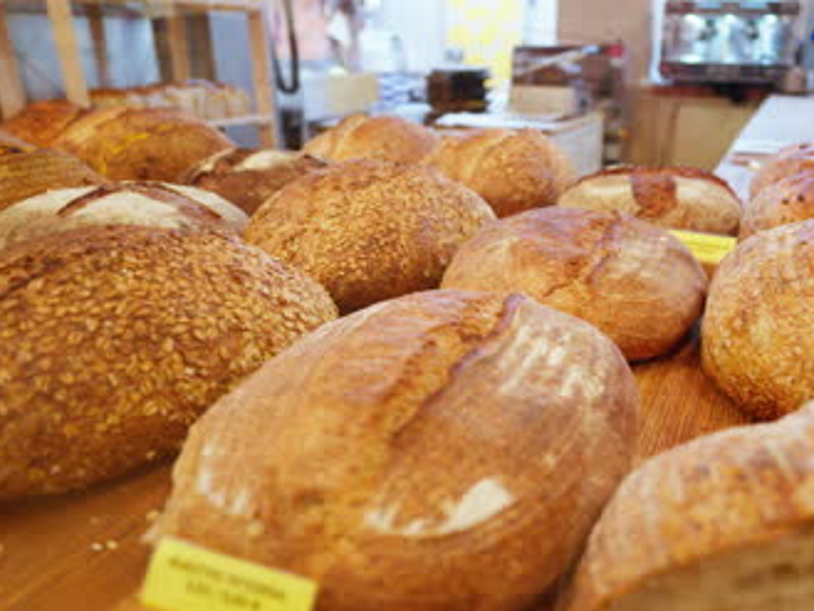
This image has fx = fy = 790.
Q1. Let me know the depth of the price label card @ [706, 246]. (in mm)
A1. 772 millimetres

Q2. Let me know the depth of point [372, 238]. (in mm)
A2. 725 millimetres

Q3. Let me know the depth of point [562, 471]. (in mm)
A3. 398 millimetres

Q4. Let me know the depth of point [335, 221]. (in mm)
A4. 728 millimetres

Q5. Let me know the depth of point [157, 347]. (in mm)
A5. 508 millimetres

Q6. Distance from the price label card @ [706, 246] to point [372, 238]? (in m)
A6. 0.32 metres

